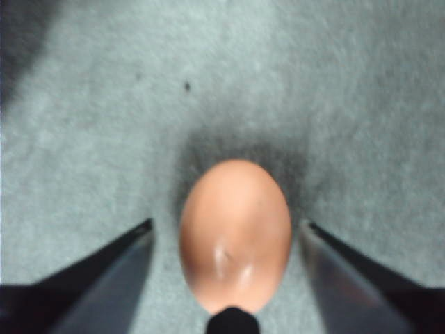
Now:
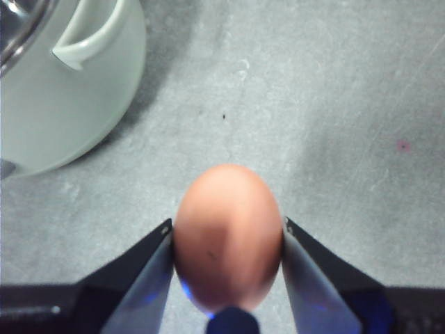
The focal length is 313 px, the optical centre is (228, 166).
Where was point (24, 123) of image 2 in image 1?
out of view
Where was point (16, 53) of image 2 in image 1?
out of view
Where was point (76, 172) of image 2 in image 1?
out of view
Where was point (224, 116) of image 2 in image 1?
[188, 87]
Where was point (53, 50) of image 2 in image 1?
out of view
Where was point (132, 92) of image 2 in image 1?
out of view
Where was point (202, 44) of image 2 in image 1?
out of view
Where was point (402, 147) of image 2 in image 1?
out of view
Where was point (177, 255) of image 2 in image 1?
on the gripper
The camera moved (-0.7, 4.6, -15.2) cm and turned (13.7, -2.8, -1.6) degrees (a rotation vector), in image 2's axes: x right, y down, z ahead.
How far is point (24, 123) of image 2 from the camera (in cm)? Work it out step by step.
In image 1: out of view, so can't triangulate
Depth ≈ 21.9 cm
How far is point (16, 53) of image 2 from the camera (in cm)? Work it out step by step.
In image 1: out of view, so can't triangulate
Depth ≈ 18.7 cm
